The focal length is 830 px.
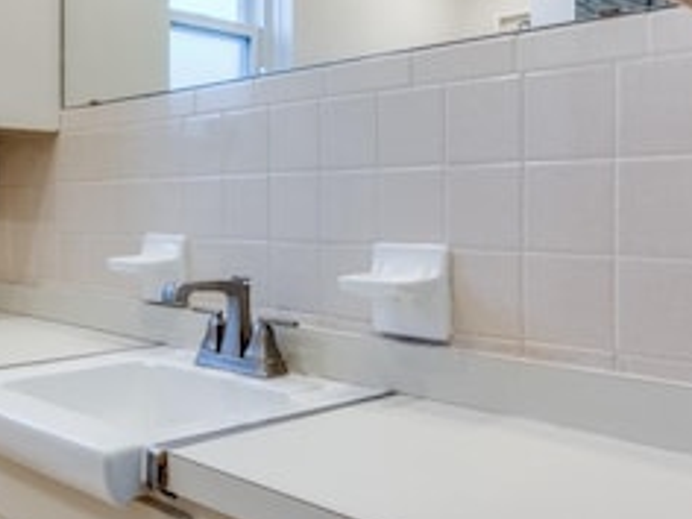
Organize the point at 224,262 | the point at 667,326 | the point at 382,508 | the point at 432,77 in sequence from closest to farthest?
the point at 382,508, the point at 667,326, the point at 432,77, the point at 224,262

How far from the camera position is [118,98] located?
70.9 inches

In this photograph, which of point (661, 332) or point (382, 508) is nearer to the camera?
point (382, 508)

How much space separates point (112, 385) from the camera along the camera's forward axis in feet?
4.70

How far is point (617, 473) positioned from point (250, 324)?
64cm

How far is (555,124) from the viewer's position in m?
1.12

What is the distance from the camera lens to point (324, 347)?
1.35m

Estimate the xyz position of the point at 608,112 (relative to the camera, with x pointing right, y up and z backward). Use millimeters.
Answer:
(315, 184, -1075)

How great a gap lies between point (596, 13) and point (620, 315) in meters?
0.39

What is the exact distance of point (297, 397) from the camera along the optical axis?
1246 mm

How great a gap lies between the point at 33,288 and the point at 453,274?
120 centimetres

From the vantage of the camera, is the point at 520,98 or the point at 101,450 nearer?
the point at 101,450

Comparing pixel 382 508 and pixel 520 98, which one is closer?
pixel 382 508

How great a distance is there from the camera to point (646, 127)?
3.43ft

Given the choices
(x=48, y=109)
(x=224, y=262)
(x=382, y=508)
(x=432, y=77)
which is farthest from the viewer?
(x=48, y=109)

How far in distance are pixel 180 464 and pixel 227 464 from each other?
0.06 metres

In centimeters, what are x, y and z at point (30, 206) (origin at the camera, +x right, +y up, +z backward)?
(-81, 13, -201)

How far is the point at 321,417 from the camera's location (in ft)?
3.62

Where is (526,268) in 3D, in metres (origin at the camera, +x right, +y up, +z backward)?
(0.23, -0.01, -1.15)

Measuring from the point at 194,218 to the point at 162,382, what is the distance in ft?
1.10

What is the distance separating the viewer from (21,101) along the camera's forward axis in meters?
1.82

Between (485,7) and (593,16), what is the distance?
0.17 metres

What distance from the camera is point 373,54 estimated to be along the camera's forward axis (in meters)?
1.33
